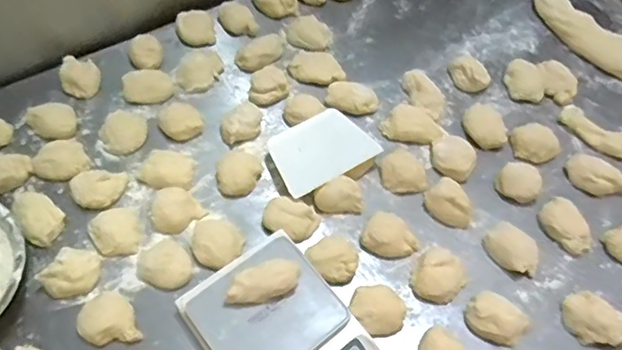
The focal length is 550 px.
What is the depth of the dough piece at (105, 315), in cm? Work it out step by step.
Edge pixels: (77, 332), (141, 332)
Physical size ≈ 7.0 cm
Size in pixels = 141 − 77 = 64 px
Distance from the camera = focal length × physical size ÷ size in pixels = 550 × 7.0 ÷ 64 = 60.2 cm
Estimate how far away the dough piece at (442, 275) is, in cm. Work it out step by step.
Edge pixels: (455, 255), (420, 298)
Physical size ≈ 6.4 cm
Size in pixels = √((455 − 420)² + (298 − 255)²) = 55 px
Distance from the camera = focal length × physical size ÷ size in pixels = 550 × 6.4 ÷ 55 = 64.0 cm
